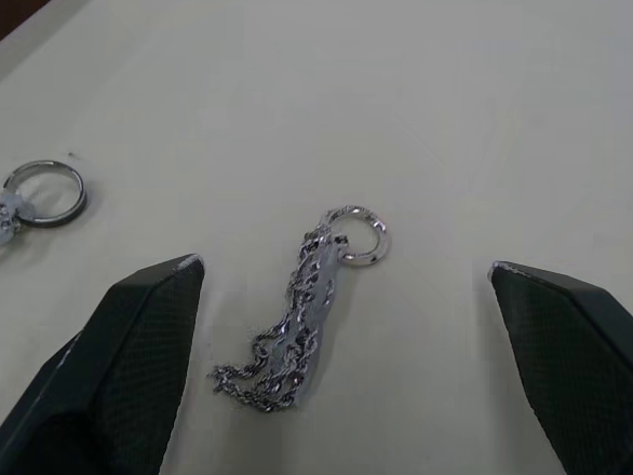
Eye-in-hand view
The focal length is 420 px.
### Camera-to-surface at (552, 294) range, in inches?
About 3.1 inches

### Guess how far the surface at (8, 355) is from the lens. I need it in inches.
About 3.9 inches

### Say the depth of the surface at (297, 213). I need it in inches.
About 4.9 inches

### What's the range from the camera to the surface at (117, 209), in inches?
About 4.8 inches

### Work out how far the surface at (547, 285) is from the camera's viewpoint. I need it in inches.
About 3.2 inches

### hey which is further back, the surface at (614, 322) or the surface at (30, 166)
The surface at (30, 166)

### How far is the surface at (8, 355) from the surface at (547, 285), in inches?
About 4.7 inches

